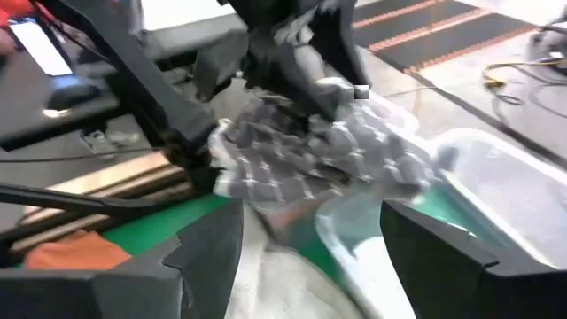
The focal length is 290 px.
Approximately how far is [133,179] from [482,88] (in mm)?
2368

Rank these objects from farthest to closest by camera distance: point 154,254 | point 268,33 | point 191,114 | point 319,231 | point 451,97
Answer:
point 451,97 > point 191,114 > point 319,231 > point 268,33 > point 154,254

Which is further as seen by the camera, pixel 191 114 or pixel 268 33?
pixel 191 114

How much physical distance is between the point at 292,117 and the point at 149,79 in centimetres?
27.5

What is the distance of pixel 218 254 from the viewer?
0.076 m

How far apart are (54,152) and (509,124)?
7.401ft

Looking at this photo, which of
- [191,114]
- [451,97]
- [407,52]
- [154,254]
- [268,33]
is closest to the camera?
[154,254]

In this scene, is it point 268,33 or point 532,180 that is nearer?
point 268,33

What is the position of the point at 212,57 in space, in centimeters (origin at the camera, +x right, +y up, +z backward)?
(-4.9, 6.7, -18.4)

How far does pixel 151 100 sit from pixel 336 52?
305 millimetres

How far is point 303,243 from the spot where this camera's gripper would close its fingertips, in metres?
0.351

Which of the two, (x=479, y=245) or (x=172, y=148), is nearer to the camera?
(x=479, y=245)

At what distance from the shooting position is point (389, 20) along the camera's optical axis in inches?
121.70

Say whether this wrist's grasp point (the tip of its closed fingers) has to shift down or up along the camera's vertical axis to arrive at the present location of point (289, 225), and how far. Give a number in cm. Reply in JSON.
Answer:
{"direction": "down", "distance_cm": 7.1}

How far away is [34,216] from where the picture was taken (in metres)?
0.538

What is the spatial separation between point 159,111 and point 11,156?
0.570 metres

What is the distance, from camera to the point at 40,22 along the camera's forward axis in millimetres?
758

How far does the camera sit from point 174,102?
0.445 m

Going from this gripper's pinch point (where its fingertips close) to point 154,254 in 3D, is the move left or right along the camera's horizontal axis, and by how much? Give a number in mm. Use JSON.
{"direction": "left", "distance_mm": 40}

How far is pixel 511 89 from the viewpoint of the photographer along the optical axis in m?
2.027

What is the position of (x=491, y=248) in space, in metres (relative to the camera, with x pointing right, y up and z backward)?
(0.049, -0.021, -0.068)

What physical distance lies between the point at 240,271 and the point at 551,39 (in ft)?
10.342

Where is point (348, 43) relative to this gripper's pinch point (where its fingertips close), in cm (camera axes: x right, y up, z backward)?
(4.3, 12.1, -14.0)

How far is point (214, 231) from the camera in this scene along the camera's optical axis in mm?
75

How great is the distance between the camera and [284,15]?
0.219 meters

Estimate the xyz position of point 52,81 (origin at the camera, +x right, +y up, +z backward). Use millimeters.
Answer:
(-687, 233, -827)

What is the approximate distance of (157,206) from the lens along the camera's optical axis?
521mm
